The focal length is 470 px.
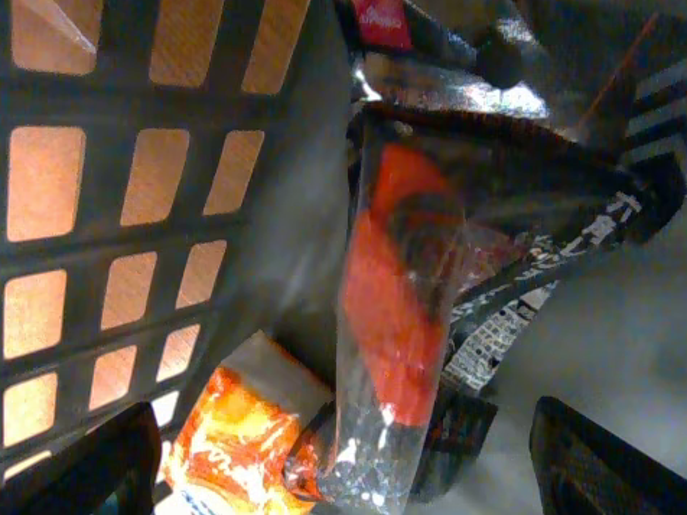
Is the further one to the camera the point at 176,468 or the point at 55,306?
the point at 176,468

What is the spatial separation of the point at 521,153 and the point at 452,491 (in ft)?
0.345

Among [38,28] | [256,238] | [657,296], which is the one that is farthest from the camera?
[256,238]

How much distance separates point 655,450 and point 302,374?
9.9 cm

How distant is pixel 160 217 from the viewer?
4.61 inches

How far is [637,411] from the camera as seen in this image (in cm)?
10.6

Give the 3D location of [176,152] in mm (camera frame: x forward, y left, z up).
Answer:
(108, 38, 24)

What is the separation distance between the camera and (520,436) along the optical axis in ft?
0.408

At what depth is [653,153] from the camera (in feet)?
0.275

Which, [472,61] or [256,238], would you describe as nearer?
[472,61]

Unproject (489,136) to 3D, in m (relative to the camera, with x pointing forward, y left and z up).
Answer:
(0.090, -0.028, 0.023)

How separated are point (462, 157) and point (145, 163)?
0.068m

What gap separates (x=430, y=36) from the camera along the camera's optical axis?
0.096 metres

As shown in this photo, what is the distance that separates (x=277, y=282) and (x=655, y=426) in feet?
0.362

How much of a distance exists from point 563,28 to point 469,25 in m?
0.017

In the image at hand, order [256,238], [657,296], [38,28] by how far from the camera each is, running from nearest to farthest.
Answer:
[38,28] < [657,296] < [256,238]

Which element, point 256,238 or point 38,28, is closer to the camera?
point 38,28

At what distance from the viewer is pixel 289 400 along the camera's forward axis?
14.5 cm

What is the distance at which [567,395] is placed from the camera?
0.114 m

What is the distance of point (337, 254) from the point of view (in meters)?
0.143

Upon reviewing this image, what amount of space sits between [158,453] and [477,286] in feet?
0.239

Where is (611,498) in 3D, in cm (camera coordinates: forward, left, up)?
(6.8, -3.9, -3.6)

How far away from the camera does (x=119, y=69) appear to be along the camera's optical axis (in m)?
0.087
